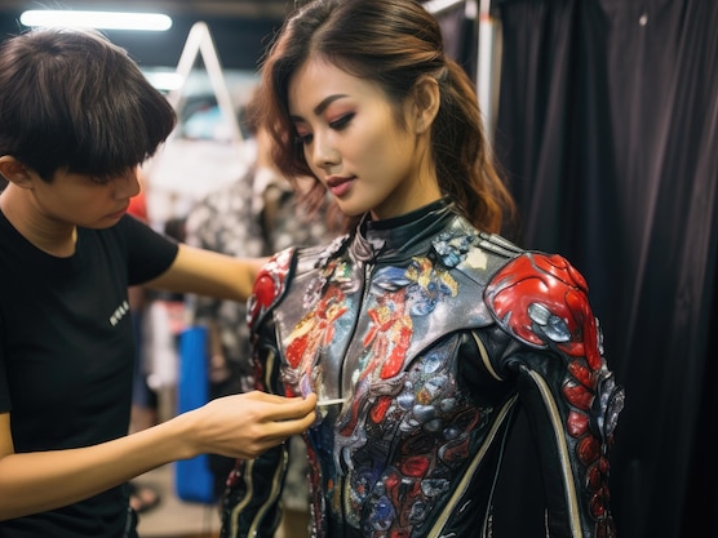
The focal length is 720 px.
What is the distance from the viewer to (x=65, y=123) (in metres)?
1.04

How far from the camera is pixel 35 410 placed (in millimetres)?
1184

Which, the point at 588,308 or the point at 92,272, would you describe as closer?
the point at 588,308

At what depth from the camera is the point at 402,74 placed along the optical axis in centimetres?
109

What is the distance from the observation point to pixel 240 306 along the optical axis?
2.72 m

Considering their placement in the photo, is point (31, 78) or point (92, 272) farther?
point (92, 272)

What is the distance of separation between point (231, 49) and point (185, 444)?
5281 millimetres

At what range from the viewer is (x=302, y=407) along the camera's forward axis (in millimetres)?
1067

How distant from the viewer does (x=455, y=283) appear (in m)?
1.09

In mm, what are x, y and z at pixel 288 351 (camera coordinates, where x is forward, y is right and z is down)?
(1242, -121, 143)

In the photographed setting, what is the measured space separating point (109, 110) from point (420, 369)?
0.60 m

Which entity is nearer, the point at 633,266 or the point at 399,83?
the point at 399,83

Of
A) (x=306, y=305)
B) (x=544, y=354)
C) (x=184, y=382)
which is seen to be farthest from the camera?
(x=184, y=382)

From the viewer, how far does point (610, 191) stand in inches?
63.4

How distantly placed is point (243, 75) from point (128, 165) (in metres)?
4.94

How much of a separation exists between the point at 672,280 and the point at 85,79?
114 centimetres

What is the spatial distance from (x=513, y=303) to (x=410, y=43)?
1.39 ft

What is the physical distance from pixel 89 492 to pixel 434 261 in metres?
0.63

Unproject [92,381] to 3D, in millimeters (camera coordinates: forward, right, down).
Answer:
(1247, -463, 195)

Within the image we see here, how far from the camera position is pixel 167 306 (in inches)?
120

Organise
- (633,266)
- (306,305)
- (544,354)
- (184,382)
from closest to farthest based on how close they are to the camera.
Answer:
(544,354) < (306,305) < (633,266) < (184,382)

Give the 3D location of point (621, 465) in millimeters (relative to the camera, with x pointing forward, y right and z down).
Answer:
(1561, 568, 424)

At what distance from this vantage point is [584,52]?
166 centimetres
